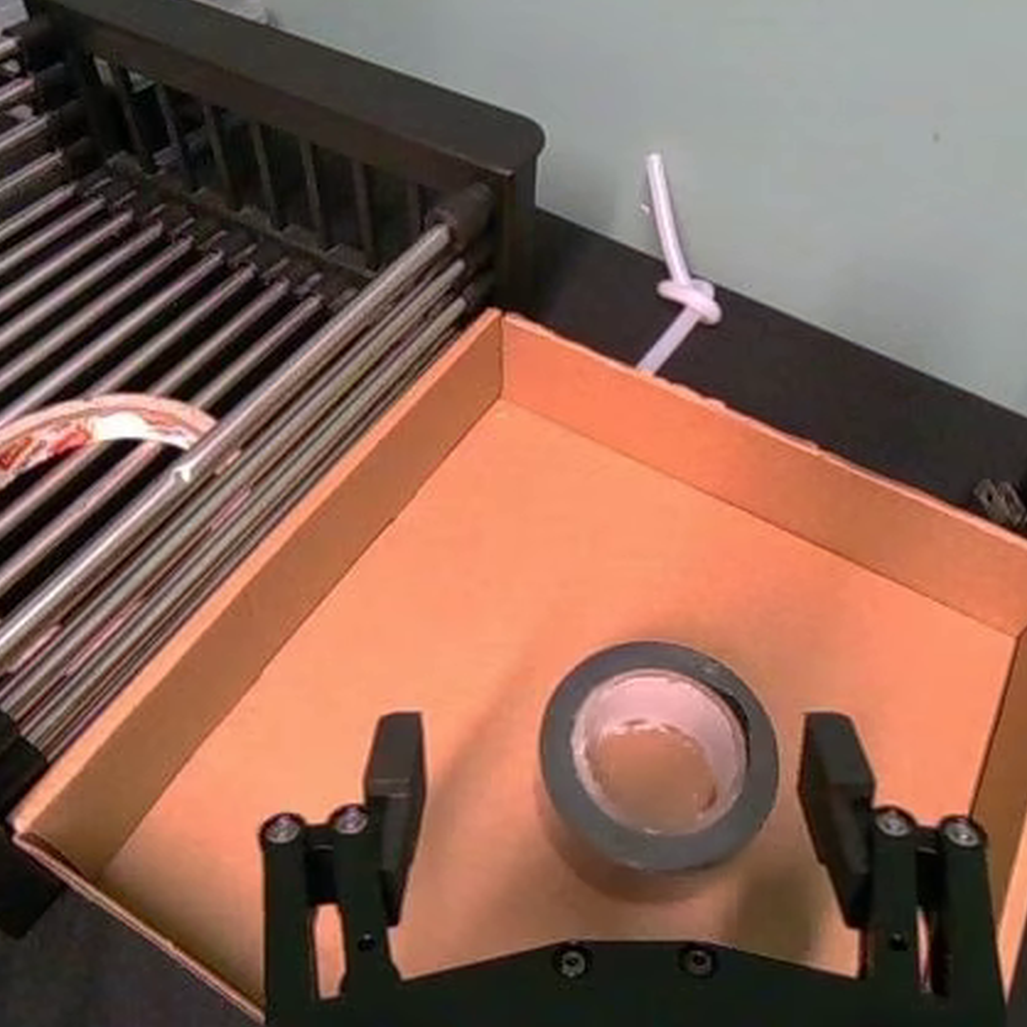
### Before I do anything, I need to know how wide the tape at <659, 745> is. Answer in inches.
To fit around the tape at <659, 745>, the fingers should spread 2.3 inches.

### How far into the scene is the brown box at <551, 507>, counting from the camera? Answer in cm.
In camera coordinates, the brown box at <551, 507> has a depth of 31.7 centimeters.

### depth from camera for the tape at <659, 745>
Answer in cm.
The range from the camera to the tape at <659, 745> is 26.5 centimeters.

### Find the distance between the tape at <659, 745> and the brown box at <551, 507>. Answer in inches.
The tape at <659, 745> and the brown box at <551, 507> are 3.4 inches apart.

